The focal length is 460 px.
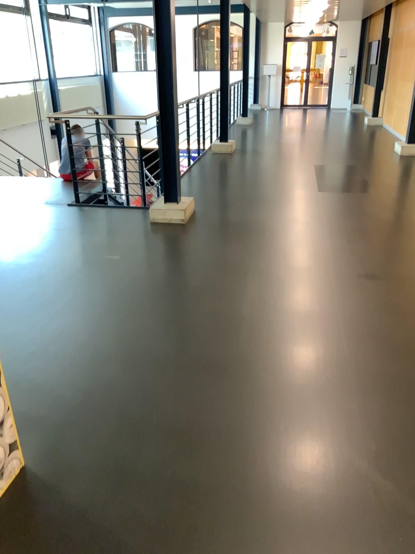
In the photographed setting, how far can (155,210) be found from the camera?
4828 mm

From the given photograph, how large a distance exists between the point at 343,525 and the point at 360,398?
73cm

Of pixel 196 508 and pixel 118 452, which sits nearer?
pixel 196 508

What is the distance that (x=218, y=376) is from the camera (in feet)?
7.94

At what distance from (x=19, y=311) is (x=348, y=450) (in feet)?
7.25

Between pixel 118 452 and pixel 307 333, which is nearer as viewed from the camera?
pixel 118 452

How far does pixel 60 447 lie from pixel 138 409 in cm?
39

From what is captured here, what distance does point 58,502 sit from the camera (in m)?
1.73

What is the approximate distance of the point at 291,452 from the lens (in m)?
1.94

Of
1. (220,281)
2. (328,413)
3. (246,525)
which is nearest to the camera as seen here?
(246,525)

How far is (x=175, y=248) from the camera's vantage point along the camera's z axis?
13.3ft

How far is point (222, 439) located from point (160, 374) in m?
0.56

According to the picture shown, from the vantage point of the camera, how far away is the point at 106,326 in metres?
2.87

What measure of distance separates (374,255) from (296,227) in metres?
0.87

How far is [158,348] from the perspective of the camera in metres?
2.66

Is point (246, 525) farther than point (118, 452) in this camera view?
No

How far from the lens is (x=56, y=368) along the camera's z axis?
98.0 inches

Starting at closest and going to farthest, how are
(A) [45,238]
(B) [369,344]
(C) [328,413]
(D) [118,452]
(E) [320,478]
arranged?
(E) [320,478] < (D) [118,452] < (C) [328,413] < (B) [369,344] < (A) [45,238]

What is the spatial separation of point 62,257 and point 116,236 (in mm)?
635

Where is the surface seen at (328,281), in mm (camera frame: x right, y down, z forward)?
(909, 77, 3438)

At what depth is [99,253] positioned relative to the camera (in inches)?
156

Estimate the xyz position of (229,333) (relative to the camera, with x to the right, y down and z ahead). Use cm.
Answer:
(14, 38, 279)

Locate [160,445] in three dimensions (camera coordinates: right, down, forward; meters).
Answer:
(-0.20, 0.75, 1.99)
